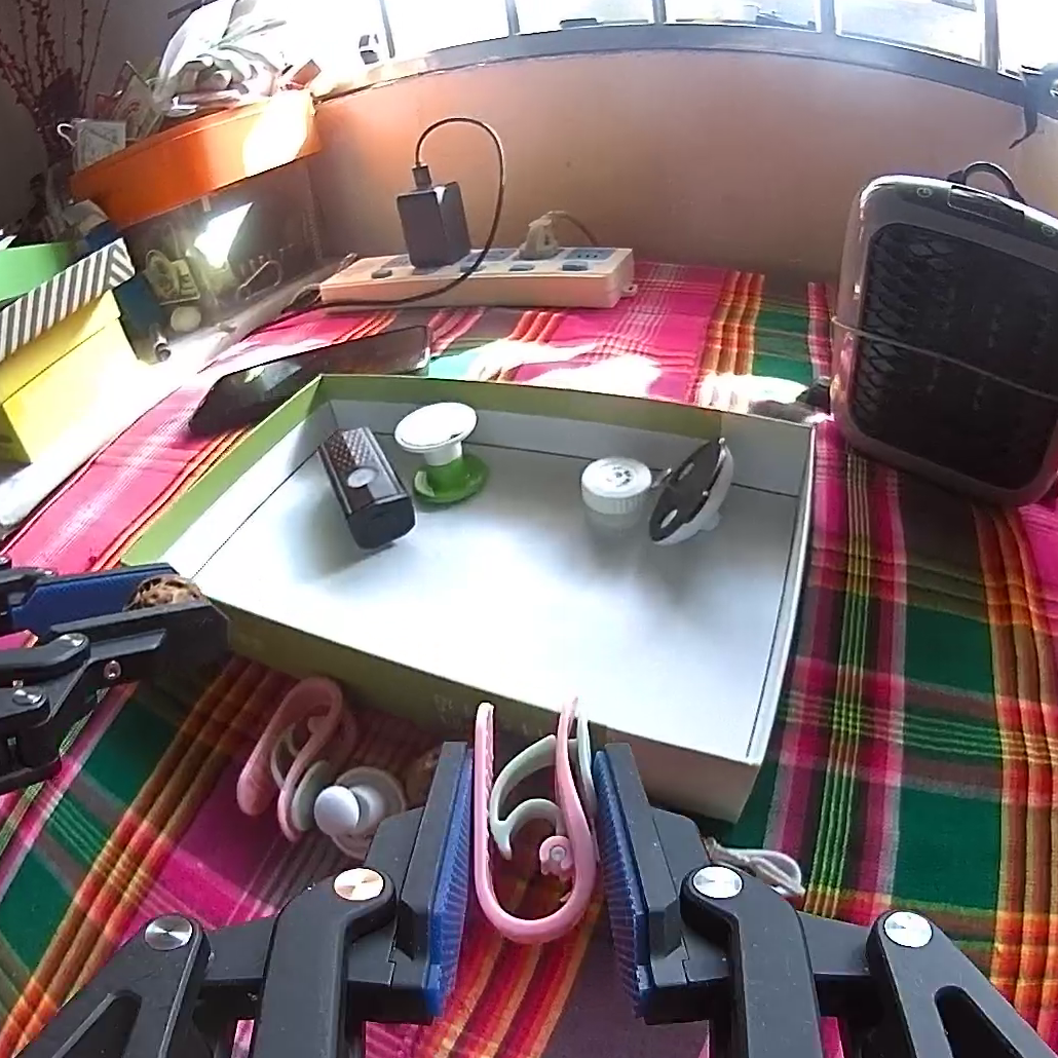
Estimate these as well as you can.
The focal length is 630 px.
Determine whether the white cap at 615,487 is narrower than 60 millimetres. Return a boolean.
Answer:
True
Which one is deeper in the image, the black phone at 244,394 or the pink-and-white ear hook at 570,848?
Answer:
The black phone.
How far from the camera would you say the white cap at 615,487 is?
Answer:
230 millimetres.
